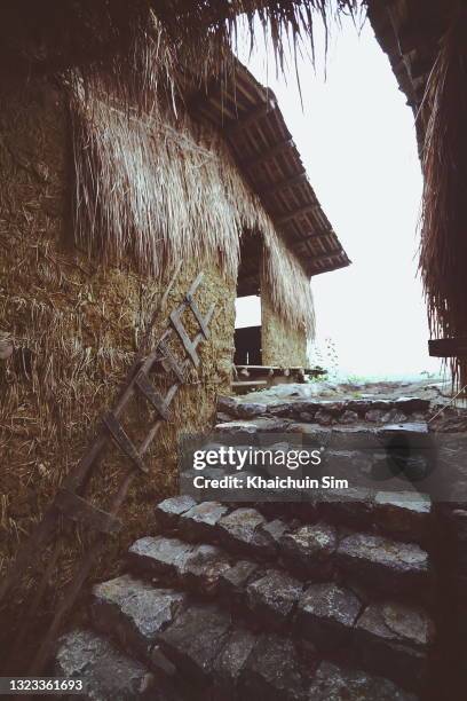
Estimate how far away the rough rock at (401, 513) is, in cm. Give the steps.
Endpoints: (373, 512), (430, 512)
Real size ≈ 30.4 cm
Apparent size = 430 − 373 = 57 px
Focal length ≈ 320 px
Distance = focal length × real size / apparent size = 320 × 30.4 / 57 = 170.7 cm
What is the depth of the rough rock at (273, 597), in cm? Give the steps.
Endpoints: (283, 573), (259, 620)
Real size ≈ 27.2 cm
Apparent size = √((283 − 259)² + (620 − 573)²) = 53 px
Distance = focal length × real size / apparent size = 320 × 27.2 / 53 = 164.2 cm
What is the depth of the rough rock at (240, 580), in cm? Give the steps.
Endpoints: (249, 561), (223, 598)
Real size ≈ 25.5 cm
Apparent size = √((249 − 223)² + (598 − 561)²) = 45 px
Distance = focal length × real size / apparent size = 320 × 25.5 / 45 = 181.3 cm
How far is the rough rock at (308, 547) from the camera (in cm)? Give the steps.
Endpoints: (279, 550), (335, 550)
Real size ≈ 30.7 cm
Apparent size = 335 − 279 = 56 px
Distance = focal length × real size / apparent size = 320 × 30.7 / 56 = 175.4 cm
